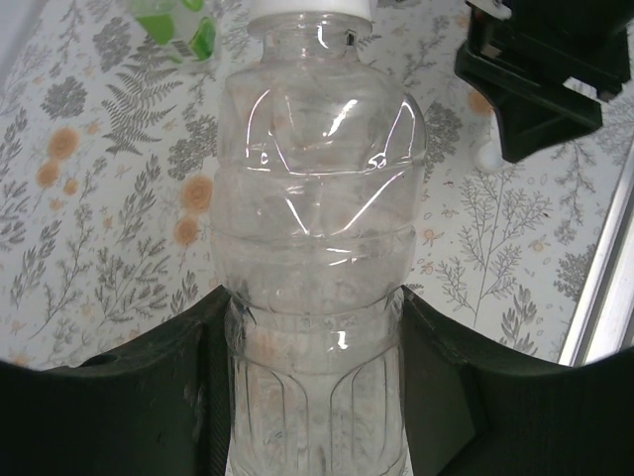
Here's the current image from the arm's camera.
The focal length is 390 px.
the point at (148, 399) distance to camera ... 6.6cm
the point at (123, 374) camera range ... 6.1cm
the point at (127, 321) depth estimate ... 40.8cm
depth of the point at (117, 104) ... 46.1cm
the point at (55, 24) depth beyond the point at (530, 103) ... 25.2cm
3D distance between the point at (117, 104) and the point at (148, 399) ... 48.3cm
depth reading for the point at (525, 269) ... 34.9cm
